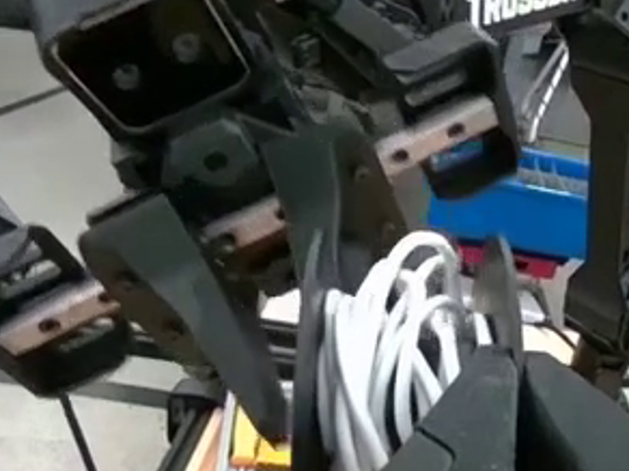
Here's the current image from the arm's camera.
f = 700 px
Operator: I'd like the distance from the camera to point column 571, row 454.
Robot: In camera coordinates, point column 571, row 454 has a depth of 6.9 cm.
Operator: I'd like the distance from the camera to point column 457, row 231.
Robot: In camera coordinates, point column 457, row 231 has a depth of 203.1 cm.
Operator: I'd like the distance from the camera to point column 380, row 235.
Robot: In camera coordinates, point column 380, row 235 has a depth of 21.6 cm.
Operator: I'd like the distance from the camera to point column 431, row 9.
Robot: In camera coordinates, point column 431, row 9 has a depth of 33.2 cm.
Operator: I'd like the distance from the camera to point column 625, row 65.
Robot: In camera coordinates, point column 625, row 65 has a depth of 46.0 cm.
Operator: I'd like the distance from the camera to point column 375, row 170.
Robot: In camera coordinates, point column 375, row 170 has a depth of 20.8 cm.
